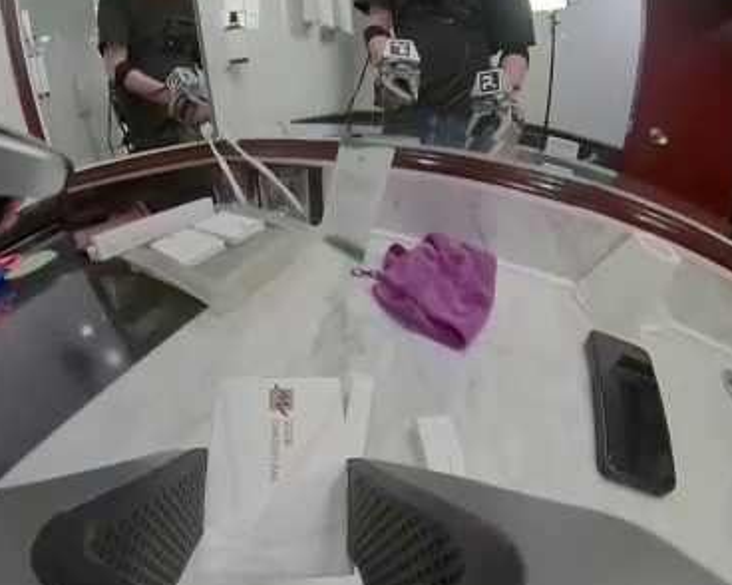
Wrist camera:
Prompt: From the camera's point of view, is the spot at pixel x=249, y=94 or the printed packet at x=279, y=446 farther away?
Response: the spot at pixel x=249, y=94

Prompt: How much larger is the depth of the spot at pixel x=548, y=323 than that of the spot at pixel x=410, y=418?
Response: 11.0 centimeters

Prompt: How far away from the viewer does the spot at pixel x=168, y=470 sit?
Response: 5.7 centimeters

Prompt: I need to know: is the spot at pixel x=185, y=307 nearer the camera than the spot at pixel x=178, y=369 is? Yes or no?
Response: no

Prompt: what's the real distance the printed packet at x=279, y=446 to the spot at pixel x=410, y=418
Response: 16.0 centimeters

